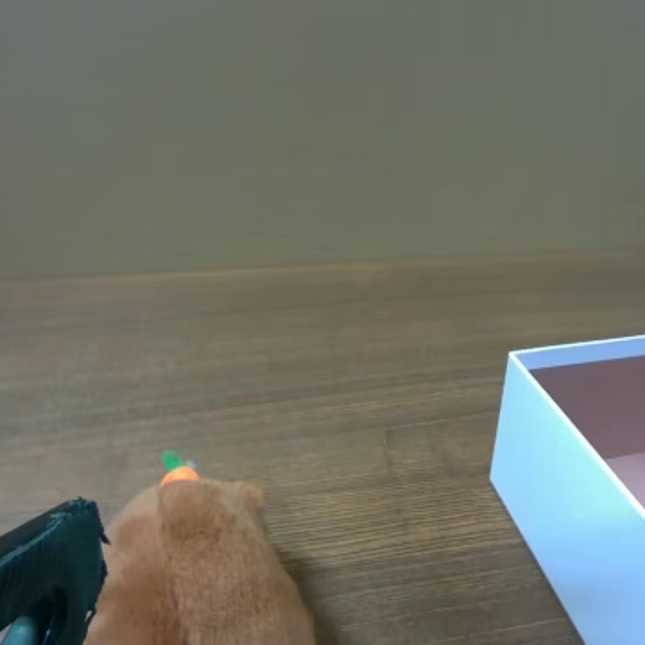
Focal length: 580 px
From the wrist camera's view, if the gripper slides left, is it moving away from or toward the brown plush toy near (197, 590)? Toward.
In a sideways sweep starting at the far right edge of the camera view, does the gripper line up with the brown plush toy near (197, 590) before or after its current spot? After.
